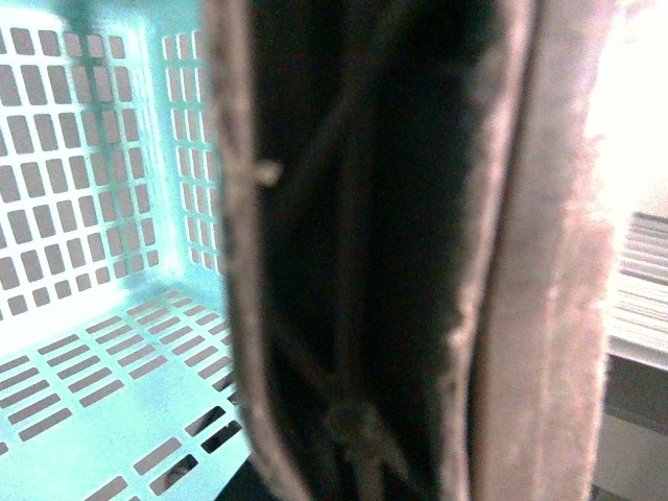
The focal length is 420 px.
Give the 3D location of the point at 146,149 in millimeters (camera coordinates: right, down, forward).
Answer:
(-136, -77, 300)

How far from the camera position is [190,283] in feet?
1.12

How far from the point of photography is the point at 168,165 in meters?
0.31

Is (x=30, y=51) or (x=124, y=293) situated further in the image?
(x=124, y=293)

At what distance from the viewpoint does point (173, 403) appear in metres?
0.25

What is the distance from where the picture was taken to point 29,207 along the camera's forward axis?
25.7 centimetres

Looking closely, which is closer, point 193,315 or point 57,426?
point 57,426

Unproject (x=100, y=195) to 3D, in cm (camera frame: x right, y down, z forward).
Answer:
(-16.2, -4.2, 28.8)

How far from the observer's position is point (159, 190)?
319 mm

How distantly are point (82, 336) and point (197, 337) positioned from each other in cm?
7.9

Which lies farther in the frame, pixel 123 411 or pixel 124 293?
pixel 124 293

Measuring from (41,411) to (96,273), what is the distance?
0.10 meters

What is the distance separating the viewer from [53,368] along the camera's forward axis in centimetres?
26.3

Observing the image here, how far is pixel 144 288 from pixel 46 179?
0.11 meters

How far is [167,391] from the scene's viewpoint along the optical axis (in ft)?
0.83

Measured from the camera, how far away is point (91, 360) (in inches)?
10.65

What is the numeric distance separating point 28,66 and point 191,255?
15.9cm

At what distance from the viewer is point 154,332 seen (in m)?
0.30

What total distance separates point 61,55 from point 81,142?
0.166ft

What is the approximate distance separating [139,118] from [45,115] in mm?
57

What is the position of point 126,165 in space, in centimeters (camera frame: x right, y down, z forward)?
(-14.7, -6.5, 29.5)
